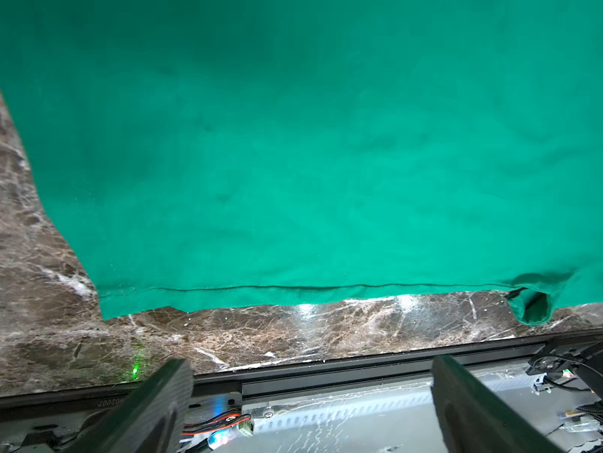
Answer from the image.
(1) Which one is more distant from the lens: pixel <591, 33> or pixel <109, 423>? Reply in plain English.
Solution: Pixel <591, 33> lies farther out.
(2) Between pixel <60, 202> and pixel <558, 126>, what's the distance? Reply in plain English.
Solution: roughly 28.9 cm
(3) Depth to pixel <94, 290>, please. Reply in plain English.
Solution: 16.5 cm from the camera.
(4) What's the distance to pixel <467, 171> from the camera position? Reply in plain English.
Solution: Pixel <467, 171> sits about 16.2 cm away.
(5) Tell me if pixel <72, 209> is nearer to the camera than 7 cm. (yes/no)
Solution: no
